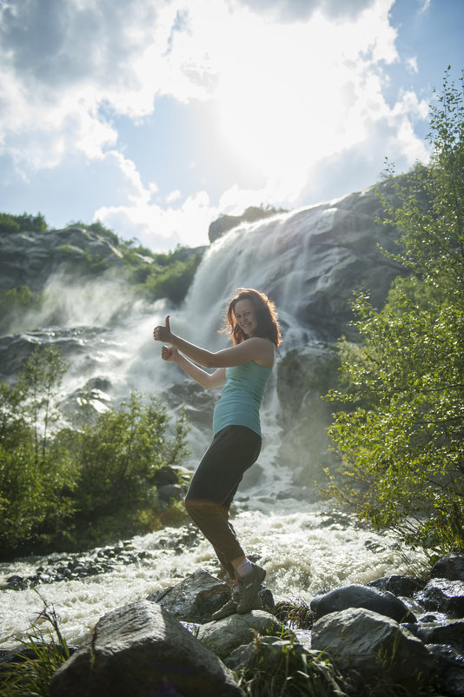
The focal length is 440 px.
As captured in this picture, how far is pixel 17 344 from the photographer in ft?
123

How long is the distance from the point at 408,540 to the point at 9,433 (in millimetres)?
10549

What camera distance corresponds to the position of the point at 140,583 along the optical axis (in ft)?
27.1

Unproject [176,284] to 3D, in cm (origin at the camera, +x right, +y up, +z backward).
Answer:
(-703, 813, -5553)

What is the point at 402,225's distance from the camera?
9.91 metres

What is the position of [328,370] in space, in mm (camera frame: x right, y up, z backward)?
(5170, -1193, -23484)

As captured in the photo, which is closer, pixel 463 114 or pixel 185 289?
pixel 463 114

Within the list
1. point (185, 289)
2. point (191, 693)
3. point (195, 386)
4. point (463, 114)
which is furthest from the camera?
point (185, 289)

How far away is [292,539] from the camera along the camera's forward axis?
36.3 feet

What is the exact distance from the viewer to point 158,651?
2.45 metres

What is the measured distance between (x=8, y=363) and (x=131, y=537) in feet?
92.5

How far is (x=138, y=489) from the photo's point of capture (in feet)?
47.2

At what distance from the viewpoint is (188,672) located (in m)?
2.44

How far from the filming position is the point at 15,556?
10633 mm

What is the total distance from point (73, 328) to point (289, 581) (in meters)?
39.7

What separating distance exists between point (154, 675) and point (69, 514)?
35.1 feet

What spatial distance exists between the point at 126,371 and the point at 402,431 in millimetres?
31424

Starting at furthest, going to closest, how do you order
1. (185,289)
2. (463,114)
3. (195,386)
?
(185,289) > (195,386) > (463,114)

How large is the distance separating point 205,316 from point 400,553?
3602 centimetres

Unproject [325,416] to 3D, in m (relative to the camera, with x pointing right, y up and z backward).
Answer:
(4.86, -3.55, -22.67)

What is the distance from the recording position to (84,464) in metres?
14.0

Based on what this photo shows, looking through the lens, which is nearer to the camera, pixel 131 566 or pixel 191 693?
pixel 191 693

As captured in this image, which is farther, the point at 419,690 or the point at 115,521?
the point at 115,521
